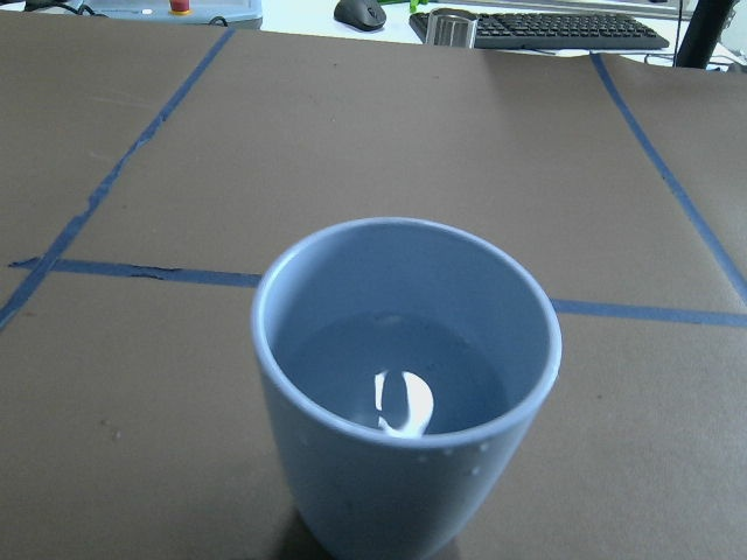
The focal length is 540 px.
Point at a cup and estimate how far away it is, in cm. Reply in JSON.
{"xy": [409, 341], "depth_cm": 19.3}
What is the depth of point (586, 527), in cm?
20.6
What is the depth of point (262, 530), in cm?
19.7
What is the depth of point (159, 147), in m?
0.398
